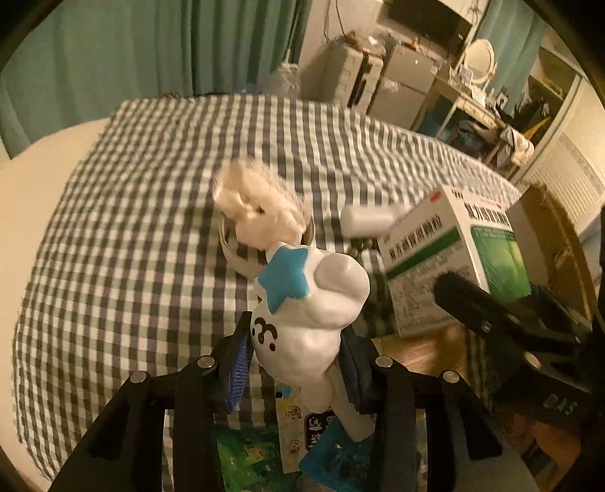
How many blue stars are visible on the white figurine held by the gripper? One
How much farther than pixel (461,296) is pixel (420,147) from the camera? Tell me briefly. It's 245 millimetres deeper.
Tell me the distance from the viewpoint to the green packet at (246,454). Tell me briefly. Depth: 112 millimetres.
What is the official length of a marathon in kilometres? 42.195 kilometres
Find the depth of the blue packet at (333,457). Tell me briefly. 102 millimetres, roughly.
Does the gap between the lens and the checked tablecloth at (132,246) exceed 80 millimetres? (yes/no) yes
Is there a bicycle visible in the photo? No
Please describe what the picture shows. A black gripper holds a glossy white figurine with a blue star above a checked cloth on which a box, colourful packets and other small items rest, with a furnished room in the background.
